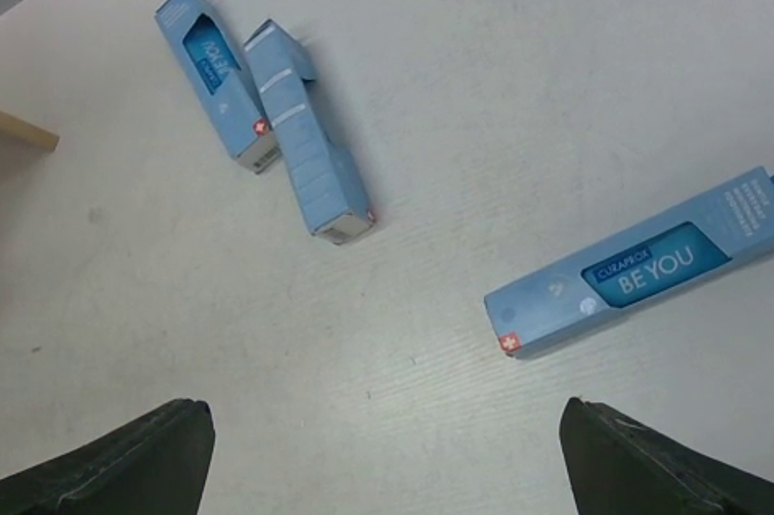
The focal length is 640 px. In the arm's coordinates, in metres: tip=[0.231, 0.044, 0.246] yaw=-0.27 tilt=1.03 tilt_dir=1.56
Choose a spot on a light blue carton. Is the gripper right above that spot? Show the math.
Light blue carton: at (752, 215)
Going straight down, the gripper lands at: (549, 396)
Offset right in the image ≈ 0.107 m
Offset up in the image ≈ 0.089 m
Image right, in the arm's axes = (cos(yaw), sin(yaw)) = (cos(-0.27), sin(-0.27)) = (0.964, -0.267)
Image up, in the arm's axes = (-sin(yaw), cos(yaw)) = (0.267, 0.964)
Move = offset right · image right + offset up · image up = 0.107 · (0.964, -0.267) + 0.089 · (0.267, 0.964) = (0.127, 0.057) m
Target = tip + move = (0.231, 0.044) + (0.127, 0.057) = (0.358, 0.101) m
Length of the move = √(0.127² + 0.057²) = 0.139 m
Lined up (within 0.02 m)? 0.139 ≥ 0.02, so no
